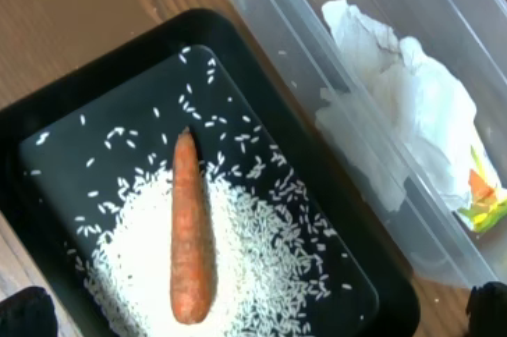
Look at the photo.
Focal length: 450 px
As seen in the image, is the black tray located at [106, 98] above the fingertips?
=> Yes.
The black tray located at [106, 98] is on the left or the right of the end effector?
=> It's left for the black tray located at [106, 98].
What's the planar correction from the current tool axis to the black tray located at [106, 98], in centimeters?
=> Move 11.0 centimeters left and 3.7 centimeters down.
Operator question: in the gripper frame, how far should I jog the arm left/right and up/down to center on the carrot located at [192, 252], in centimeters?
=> Shift 4.3 centimeters left and 11.6 centimeters down.
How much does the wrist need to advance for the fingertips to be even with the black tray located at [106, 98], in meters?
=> 0.236 meters or so.
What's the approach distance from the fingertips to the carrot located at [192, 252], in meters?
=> 0.162 meters or so.
